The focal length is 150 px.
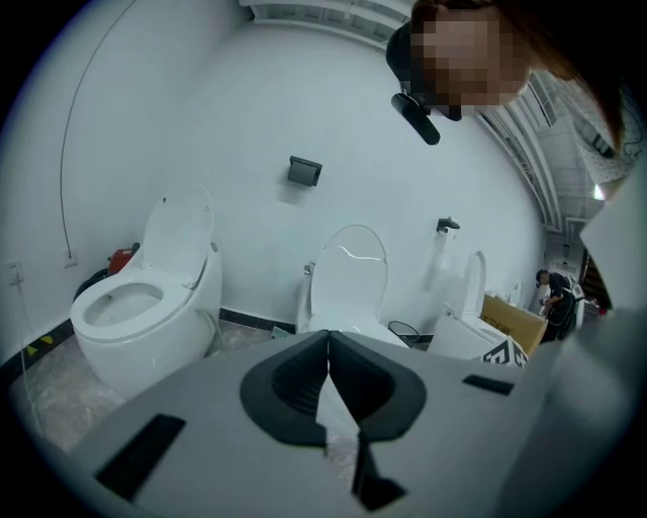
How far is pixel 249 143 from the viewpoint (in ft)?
2.40

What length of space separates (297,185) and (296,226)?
9.37 inches

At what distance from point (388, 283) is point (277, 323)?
835 millimetres

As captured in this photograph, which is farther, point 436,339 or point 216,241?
point 436,339

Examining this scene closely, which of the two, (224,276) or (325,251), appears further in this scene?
(224,276)

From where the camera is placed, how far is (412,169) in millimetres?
900

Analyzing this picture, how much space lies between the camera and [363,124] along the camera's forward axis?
2.603 feet

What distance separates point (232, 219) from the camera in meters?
0.82

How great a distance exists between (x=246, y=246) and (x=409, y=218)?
109.5 centimetres

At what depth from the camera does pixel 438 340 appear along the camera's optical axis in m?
0.95

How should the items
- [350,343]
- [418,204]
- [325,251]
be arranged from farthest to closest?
[418,204], [325,251], [350,343]

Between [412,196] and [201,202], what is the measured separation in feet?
3.99

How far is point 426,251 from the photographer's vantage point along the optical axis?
3.422 feet

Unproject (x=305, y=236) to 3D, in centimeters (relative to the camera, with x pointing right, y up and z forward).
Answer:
(-10.9, 13.2, 90.0)

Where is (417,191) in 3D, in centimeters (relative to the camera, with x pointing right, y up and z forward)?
(65.8, 47.3, 93.7)

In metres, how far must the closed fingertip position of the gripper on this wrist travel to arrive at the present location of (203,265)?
0.61

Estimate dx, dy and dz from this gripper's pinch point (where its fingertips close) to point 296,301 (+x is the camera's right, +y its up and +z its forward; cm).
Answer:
(-18.9, -23.5, 86.9)

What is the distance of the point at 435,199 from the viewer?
970 mm

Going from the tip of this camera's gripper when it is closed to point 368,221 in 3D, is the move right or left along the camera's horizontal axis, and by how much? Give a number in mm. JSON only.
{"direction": "right", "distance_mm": 273}

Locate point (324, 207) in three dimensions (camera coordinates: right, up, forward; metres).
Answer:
(-0.001, 0.300, 0.879)

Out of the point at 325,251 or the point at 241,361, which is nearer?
the point at 241,361

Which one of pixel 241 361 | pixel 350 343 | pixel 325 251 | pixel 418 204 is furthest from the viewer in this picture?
pixel 418 204

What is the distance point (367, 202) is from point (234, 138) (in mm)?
927

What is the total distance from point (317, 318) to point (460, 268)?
1.42m

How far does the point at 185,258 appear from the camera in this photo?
0.48 m

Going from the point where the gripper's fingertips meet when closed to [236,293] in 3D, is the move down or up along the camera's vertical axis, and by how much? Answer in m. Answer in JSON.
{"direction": "down", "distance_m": 0.181}

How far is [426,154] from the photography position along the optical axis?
0.89 metres
